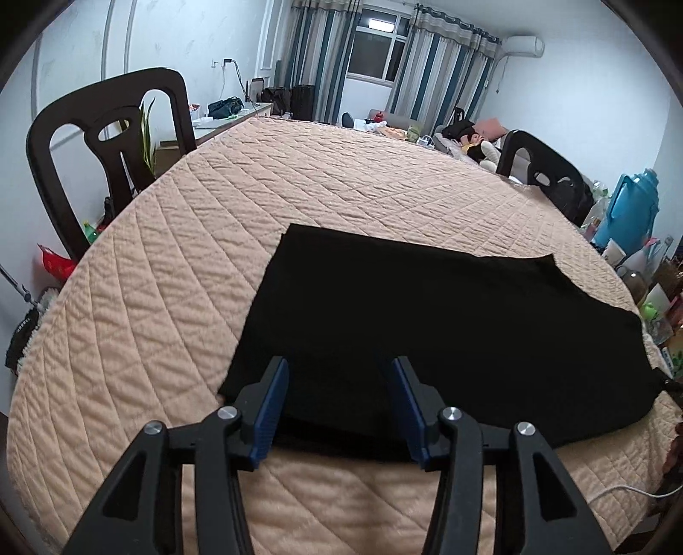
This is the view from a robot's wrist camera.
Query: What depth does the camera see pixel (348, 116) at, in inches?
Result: 75.4 in
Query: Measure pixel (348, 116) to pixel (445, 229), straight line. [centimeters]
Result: 219.9 cm
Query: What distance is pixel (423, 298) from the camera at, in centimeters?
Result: 18.9 cm
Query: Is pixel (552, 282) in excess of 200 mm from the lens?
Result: yep
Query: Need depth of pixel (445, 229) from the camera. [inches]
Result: 11.1 in
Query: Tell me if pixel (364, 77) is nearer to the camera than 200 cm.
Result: nope
